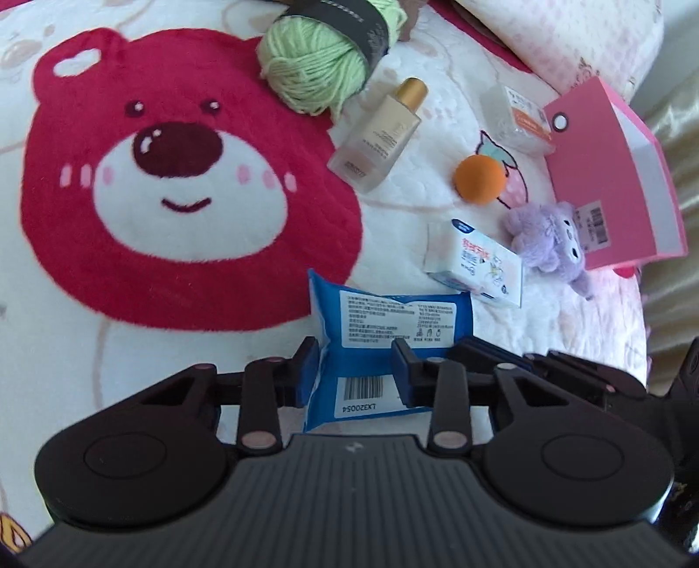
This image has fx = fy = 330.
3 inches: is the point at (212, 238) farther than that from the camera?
yep
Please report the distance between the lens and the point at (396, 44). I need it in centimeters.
25.2 centimeters, roughly.
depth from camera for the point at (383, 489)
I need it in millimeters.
48 millimeters from the camera.
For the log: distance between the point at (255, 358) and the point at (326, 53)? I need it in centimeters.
About 17.4 centimeters.
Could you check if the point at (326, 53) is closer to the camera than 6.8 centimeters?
nope
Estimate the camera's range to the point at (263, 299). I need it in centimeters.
Depth: 17.0 centimeters.
